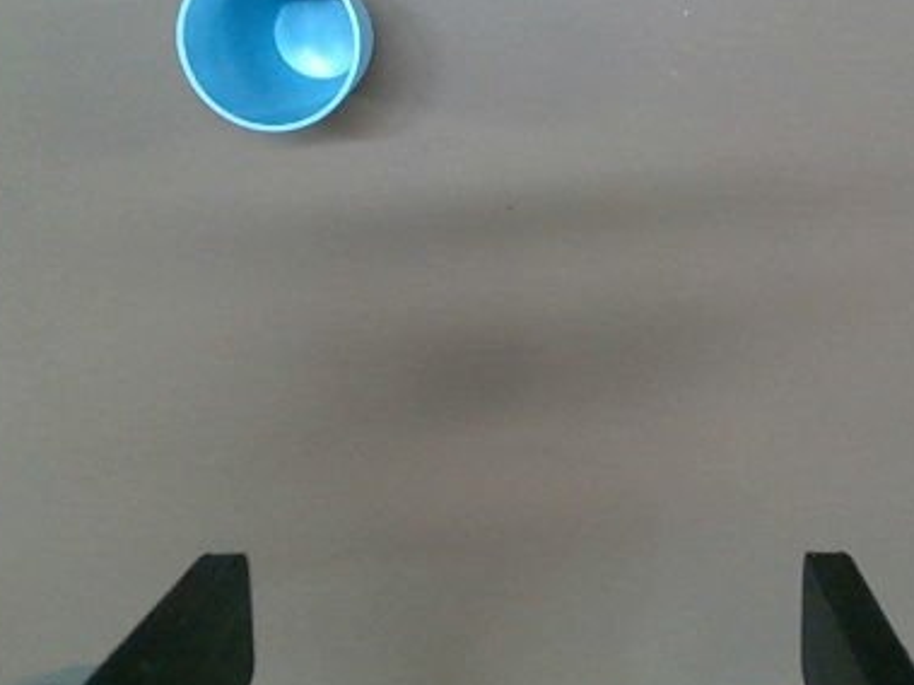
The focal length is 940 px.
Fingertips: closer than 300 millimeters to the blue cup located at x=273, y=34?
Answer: No
